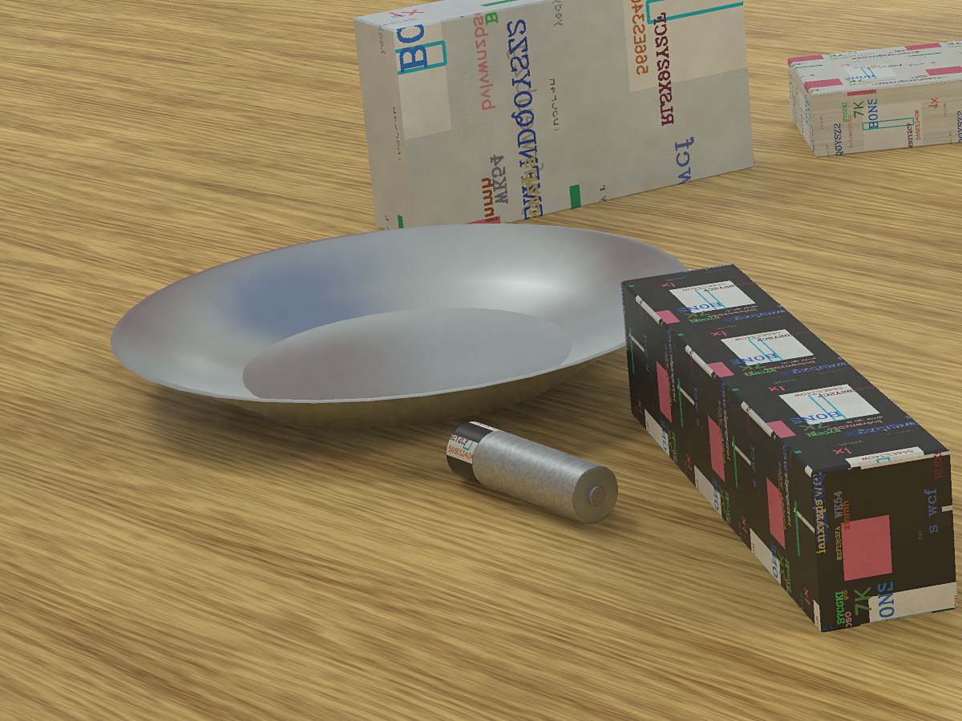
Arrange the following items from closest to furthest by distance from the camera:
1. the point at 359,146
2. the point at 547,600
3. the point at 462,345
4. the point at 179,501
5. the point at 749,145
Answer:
the point at 547,600 < the point at 179,501 < the point at 462,345 < the point at 749,145 < the point at 359,146

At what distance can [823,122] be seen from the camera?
1283mm

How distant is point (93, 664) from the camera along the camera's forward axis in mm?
830

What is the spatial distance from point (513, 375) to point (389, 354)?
0.191 ft

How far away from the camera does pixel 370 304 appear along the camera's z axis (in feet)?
3.67

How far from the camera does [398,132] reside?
120.4cm

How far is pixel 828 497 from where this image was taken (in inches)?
31.12

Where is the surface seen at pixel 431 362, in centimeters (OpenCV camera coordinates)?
(-1.8, 0.1, 105.0)

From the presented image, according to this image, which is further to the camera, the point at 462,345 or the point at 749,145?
the point at 749,145

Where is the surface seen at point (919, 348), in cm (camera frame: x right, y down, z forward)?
(15.4, -0.4, 102.7)

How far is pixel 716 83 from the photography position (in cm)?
126.3

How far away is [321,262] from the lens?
3.723ft

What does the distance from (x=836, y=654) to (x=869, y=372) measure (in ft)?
0.77

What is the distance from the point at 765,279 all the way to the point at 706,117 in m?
0.16

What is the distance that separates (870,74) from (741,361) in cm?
45.1

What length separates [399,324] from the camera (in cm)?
109.8

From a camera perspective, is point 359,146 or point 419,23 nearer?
point 419,23

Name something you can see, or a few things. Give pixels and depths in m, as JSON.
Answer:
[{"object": "battery", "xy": [532, 472], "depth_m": 0.904}]
